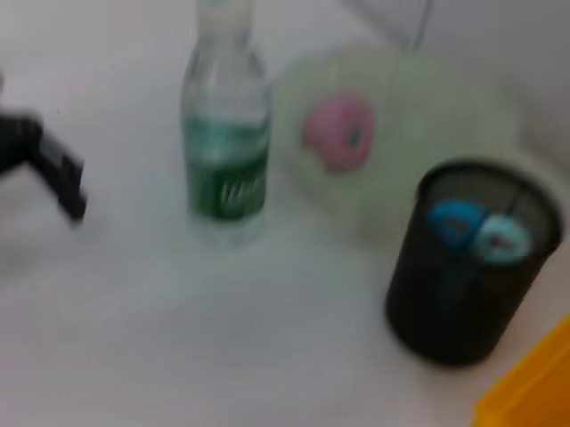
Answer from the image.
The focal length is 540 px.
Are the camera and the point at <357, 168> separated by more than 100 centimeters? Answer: no
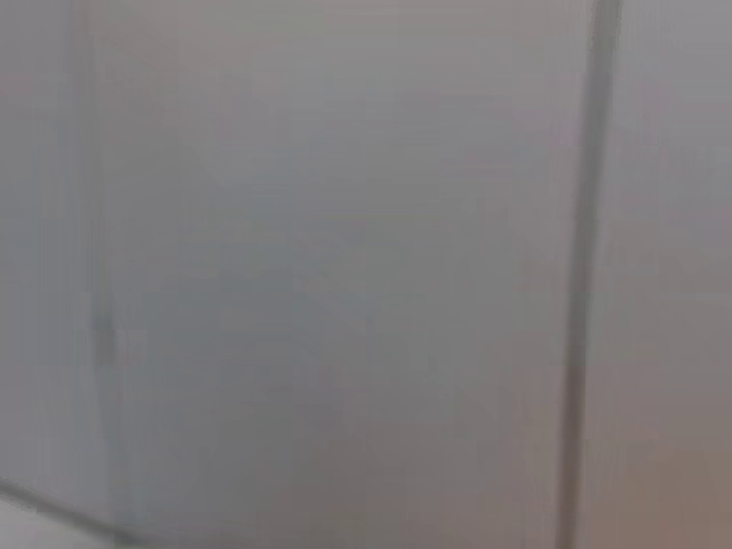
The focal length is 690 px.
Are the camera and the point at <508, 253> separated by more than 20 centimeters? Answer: yes
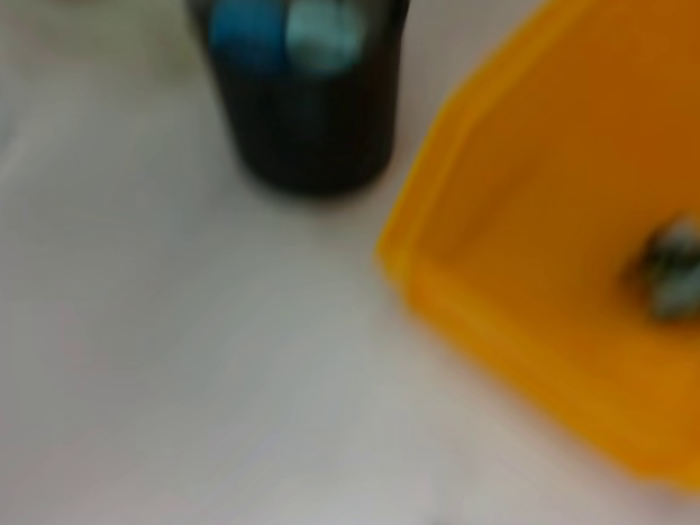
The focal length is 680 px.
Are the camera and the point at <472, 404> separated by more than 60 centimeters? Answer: no
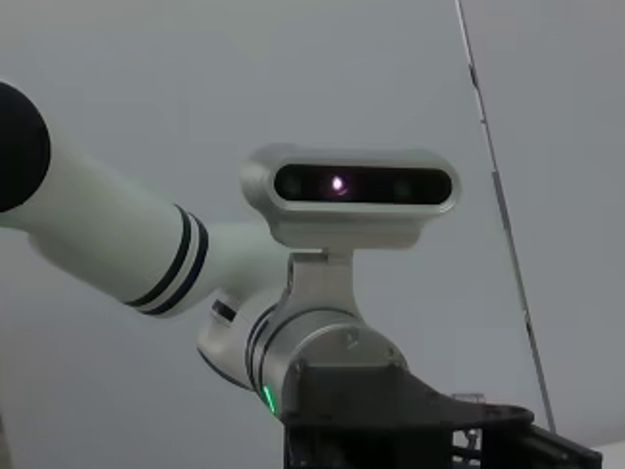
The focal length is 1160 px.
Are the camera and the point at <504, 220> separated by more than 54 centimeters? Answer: yes
